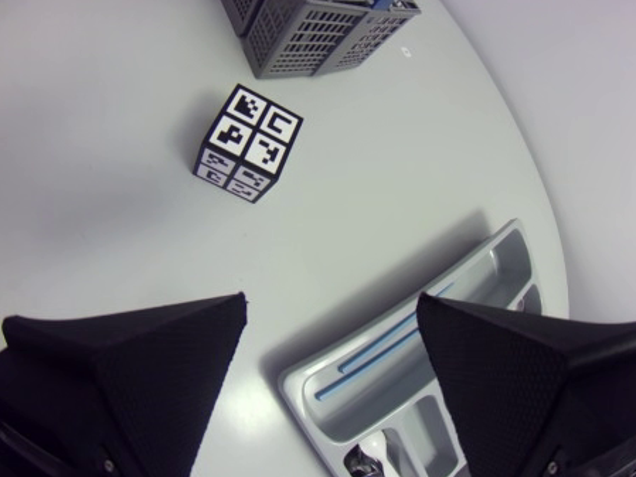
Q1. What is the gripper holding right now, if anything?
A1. The gripper isn't holding anything; its jaws are open and empty.

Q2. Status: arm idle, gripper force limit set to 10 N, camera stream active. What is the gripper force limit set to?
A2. 10 N

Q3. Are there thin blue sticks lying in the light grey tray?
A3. Yes, thin blue sticks are lying in the tray.

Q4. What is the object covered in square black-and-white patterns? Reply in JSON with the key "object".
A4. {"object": "marker cube"}

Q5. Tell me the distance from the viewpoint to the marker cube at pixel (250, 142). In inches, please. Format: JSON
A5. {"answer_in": 8.5}

